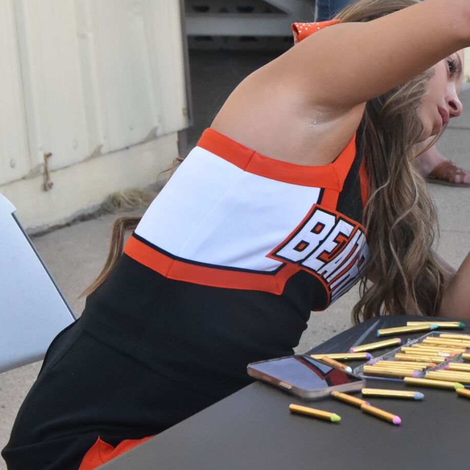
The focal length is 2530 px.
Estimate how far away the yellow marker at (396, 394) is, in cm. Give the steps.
Edges: (361, 391), (424, 396)
Real size across the line of sight ≈ 7.2 cm
Size in the image = √((424 − 361)² + (396 − 391)²) = 63 px
Distance = focal length × real size ÷ size in the image = 2530 × 7.2 ÷ 63 = 289.1 cm
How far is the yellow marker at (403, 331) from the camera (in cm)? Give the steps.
Edges: (376, 333), (437, 325)
Real size across the line of sight ≈ 7.6 cm
Size in the image = √((437 − 376)² + (333 − 325)²) = 62 px
Distance = focal length × real size ÷ size in the image = 2530 × 7.6 ÷ 62 = 310.1 cm
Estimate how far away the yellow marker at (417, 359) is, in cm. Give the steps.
Edges: (393, 357), (445, 360)
Real size across the line of sight ≈ 6.1 cm
Size in the image = √((445 − 393)² + (360 − 357)²) = 52 px
Distance = focal length × real size ÷ size in the image = 2530 × 6.1 ÷ 52 = 296.8 cm
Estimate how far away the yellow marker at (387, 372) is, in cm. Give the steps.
Edges: (362, 369), (417, 374)
Real size across the line of sight ≈ 6.4 cm
Size in the image = √((417 − 362)² + (374 − 369)²) = 55 px
Distance = focal length × real size ÷ size in the image = 2530 × 6.4 ÷ 55 = 294.4 cm
